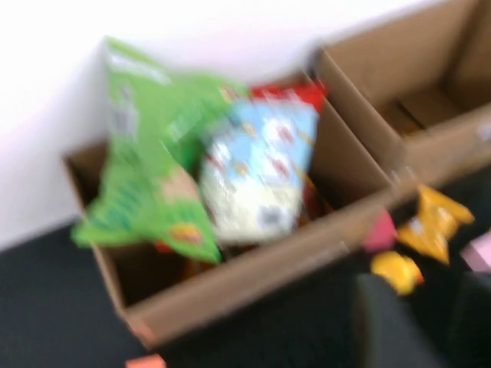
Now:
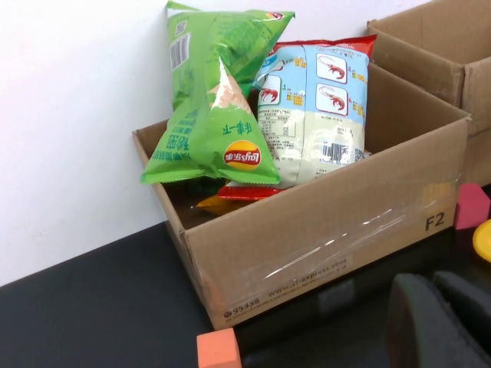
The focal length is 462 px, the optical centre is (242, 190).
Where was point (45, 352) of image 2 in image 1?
out of view
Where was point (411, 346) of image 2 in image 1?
on the gripper
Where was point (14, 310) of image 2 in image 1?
out of view
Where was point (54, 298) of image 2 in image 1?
out of view
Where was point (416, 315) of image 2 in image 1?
on the gripper
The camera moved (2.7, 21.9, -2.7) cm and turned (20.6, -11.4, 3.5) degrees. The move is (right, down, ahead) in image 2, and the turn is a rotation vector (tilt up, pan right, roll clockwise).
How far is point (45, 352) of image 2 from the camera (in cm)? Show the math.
In image 1: out of view, so can't triangulate
Estimated depth ≈ 51.3 cm
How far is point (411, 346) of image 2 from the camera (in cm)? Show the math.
In image 1: it moves with the camera, so can't triangulate
Estimated depth ≈ 8.5 cm
